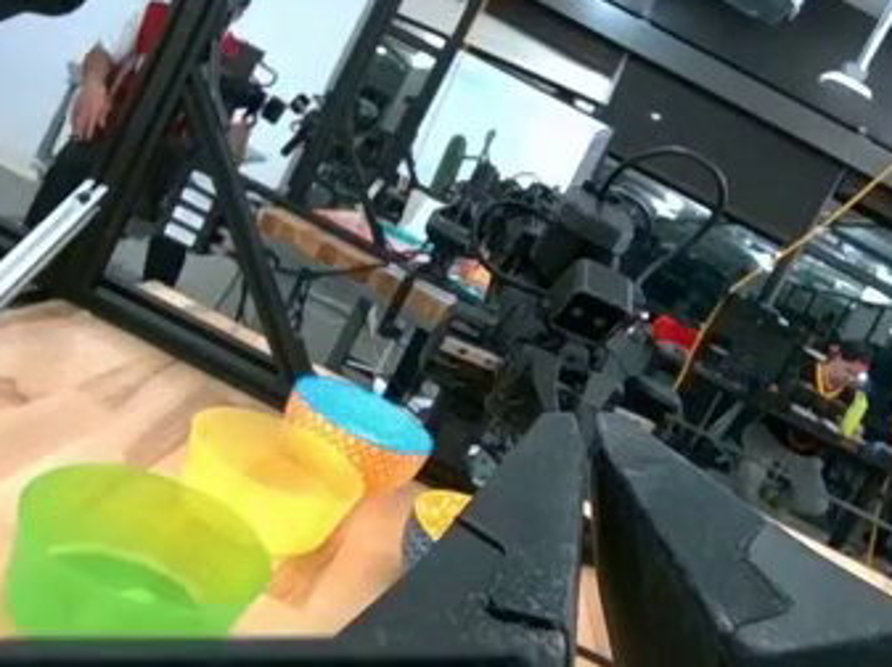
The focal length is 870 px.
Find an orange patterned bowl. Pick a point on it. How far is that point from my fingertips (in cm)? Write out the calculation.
Where the fingertips would meet: pixel (603, 463), depth ≈ 10.9 cm
Orange patterned bowl: pixel (340, 411), depth ≈ 66.2 cm
Forward = object depth − fingertip depth = 66.2 − 10.9 = 55.3 cm
Right of the fingertips ≈ -14.7 cm
Down from the fingertips ≈ 5.4 cm
Total distance = √(forward² + right² + down²) = √(55.3² + (-14.7)² + 5.4²) = 57.5 cm
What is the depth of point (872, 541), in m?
4.59
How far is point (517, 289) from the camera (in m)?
0.64
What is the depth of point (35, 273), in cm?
68.7
